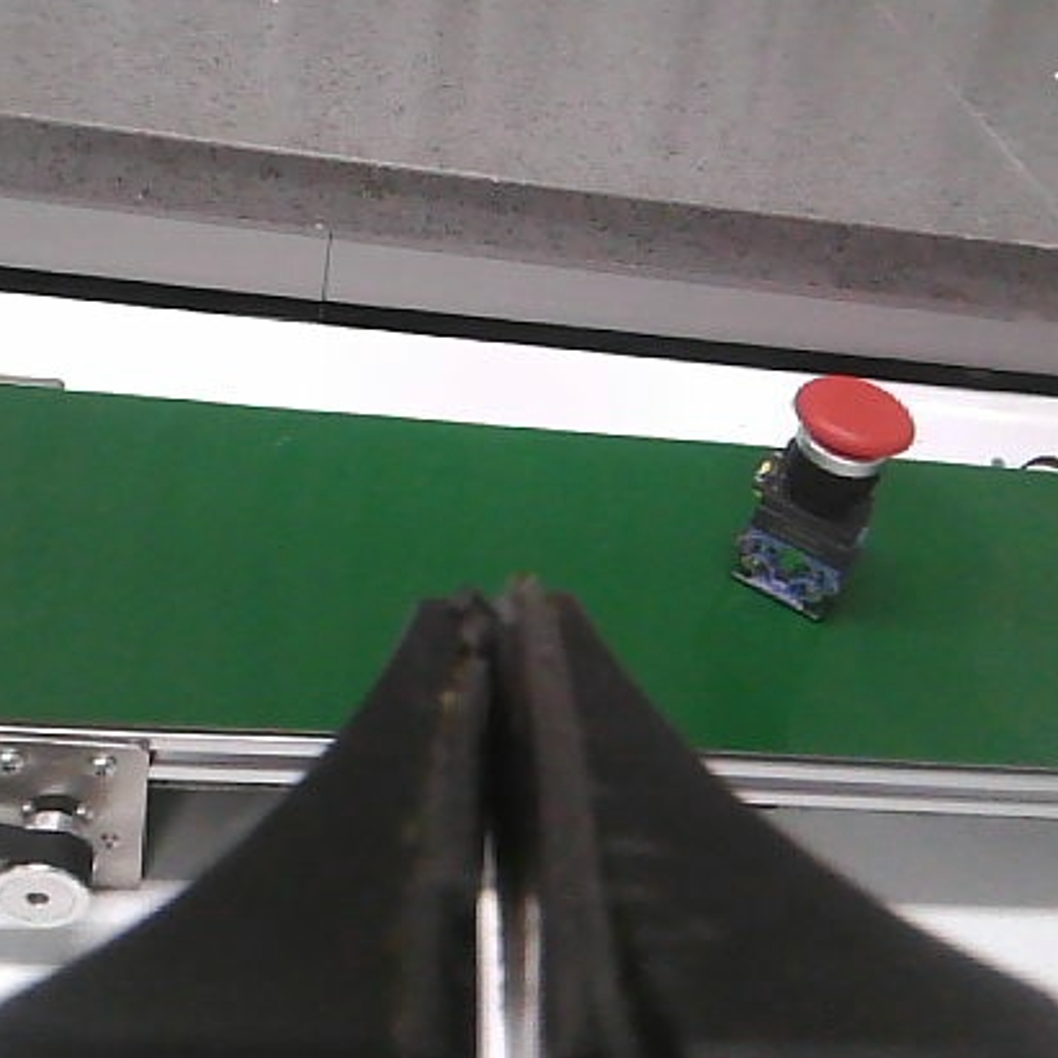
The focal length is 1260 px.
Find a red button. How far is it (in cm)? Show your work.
Pixel: (858, 420)
Edges: (801, 418), (909, 418)
Size in the image = 909 − 801 = 108 px
Actual size ≈ 3.6 cm
Distance from the camera = focal length × actual size / size in the image = 1260 × 3.6 / 108 = 42.0 cm
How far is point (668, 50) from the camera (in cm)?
77.2
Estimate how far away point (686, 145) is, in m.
0.660
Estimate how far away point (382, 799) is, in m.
0.080
